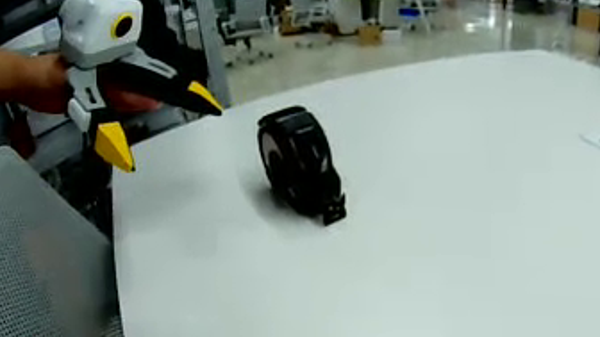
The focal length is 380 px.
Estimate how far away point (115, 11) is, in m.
0.252
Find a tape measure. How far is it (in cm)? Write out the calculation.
Location: (304, 179)
Edges: (281, 111), (316, 216)
Apparent size = sqrt((316 - 281)^2 + (216 - 111)^2) = 111 px
Physical size: about 10.1 cm
Depth = focal length * physical size / apparent size = 380 * 10.1 / 111 = 34.6 cm
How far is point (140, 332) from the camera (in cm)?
23.3
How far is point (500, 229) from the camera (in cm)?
29.5
